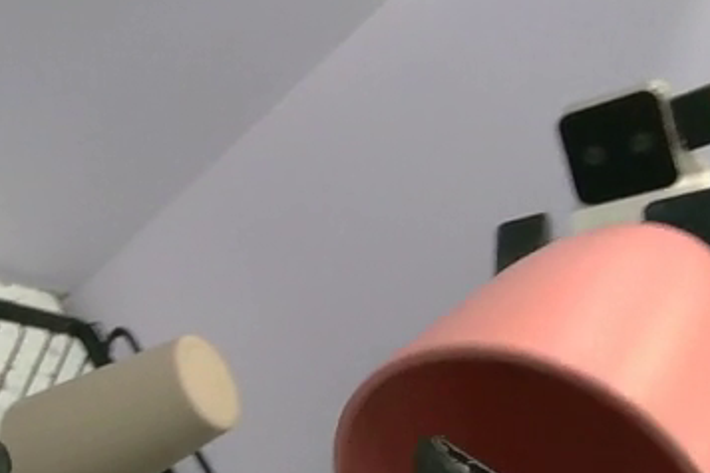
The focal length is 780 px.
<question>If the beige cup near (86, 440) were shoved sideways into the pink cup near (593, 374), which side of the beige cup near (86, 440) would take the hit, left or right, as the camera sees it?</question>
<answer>right</answer>
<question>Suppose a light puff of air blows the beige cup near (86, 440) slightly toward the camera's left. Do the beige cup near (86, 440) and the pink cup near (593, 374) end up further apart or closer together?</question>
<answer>further apart</answer>
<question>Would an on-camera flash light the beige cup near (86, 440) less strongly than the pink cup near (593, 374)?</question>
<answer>yes</answer>
